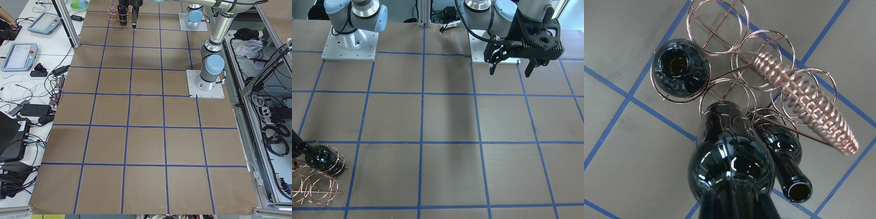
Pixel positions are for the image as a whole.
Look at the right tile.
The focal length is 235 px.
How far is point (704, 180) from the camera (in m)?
0.170
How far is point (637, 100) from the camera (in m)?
0.451
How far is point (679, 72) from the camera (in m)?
0.276
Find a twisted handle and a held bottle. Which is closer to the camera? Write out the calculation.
Twisted handle: at (808, 101), depth ≈ 14.0 cm
Held bottle: at (730, 162), depth ≈ 16.9 cm
Compare the depths: 14.0 < 16.9
Closer to the camera: twisted handle
